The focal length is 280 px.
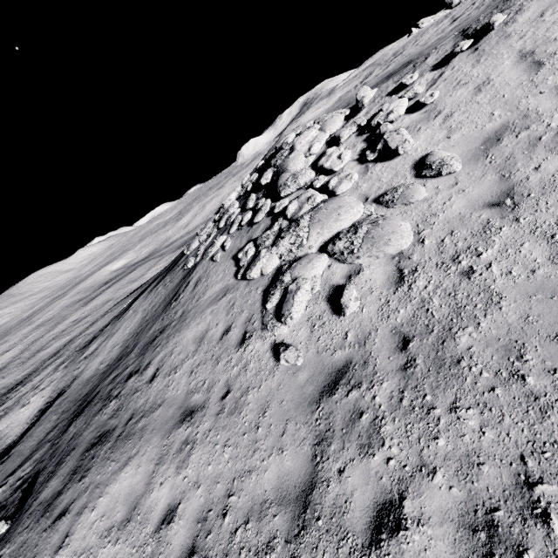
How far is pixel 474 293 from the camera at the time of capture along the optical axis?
433 cm

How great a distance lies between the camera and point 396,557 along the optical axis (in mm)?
2963

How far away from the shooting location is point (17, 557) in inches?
268

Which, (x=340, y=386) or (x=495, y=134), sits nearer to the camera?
(x=340, y=386)

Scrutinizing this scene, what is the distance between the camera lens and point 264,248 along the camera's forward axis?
8.87 m

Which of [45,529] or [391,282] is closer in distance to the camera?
[391,282]

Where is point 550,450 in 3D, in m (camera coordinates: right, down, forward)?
(2.70, 1.70, 2.78)

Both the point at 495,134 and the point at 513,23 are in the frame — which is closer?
the point at 495,134

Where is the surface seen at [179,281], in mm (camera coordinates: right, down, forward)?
(-5588, 122, 15617)

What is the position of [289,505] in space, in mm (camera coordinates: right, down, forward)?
(143, 3226, 3979)

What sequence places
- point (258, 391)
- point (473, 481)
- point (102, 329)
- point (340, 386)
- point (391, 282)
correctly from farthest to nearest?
1. point (102, 329)
2. point (258, 391)
3. point (391, 282)
4. point (340, 386)
5. point (473, 481)

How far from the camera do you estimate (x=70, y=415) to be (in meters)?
13.0

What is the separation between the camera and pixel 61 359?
3072cm

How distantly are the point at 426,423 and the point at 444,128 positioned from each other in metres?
7.04

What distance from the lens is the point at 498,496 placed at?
9.16ft

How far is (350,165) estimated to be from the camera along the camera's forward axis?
8906 millimetres

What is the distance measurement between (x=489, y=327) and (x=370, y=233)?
3.01m

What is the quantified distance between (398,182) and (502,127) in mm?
2199

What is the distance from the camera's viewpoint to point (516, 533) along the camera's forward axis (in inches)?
101

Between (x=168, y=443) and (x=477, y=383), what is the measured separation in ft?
21.0

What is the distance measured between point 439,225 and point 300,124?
68.8ft

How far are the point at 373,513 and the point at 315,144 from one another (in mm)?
10644

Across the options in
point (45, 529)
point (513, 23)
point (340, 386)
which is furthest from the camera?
point (513, 23)
